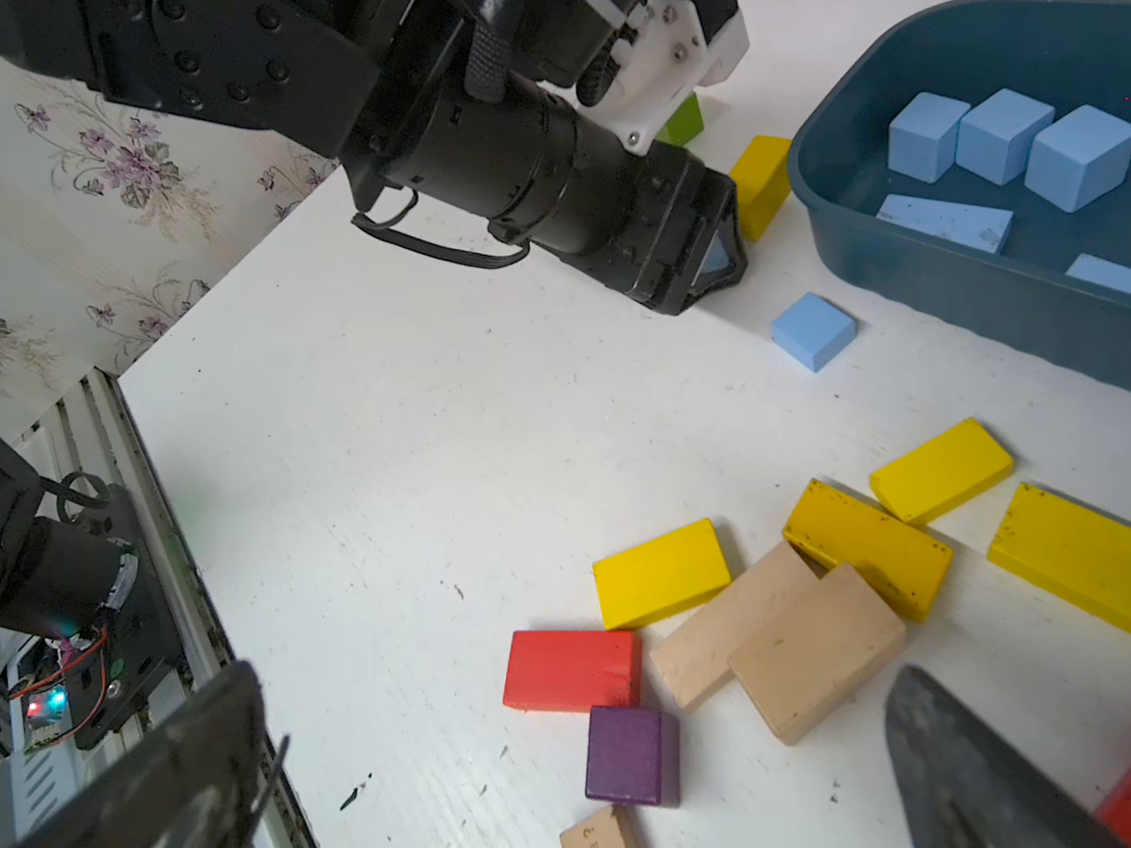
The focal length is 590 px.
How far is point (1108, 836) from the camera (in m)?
0.064
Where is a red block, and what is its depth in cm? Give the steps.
Position in the image: (569, 667)
Opposite edges: (507, 671), (640, 672)
Size in the image = √((640 - 507)² + (672 - 671)²) = 133 px
Actual size ≈ 6.1 cm
Depth = focal length × actual size / size in the image = 590 × 6.1 / 133 = 27.1 cm
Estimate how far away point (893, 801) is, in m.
0.210
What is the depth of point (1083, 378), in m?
0.262
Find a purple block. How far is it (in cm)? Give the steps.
Position in the image: (628, 759)
Opposite edges: (588, 753), (678, 758)
Size in the image = √((678 - 588)² + (758 - 753)²) = 90 px
Actual size ≈ 3.5 cm
Depth = focal length × actual size / size in the image = 590 × 3.5 / 90 = 22.9 cm
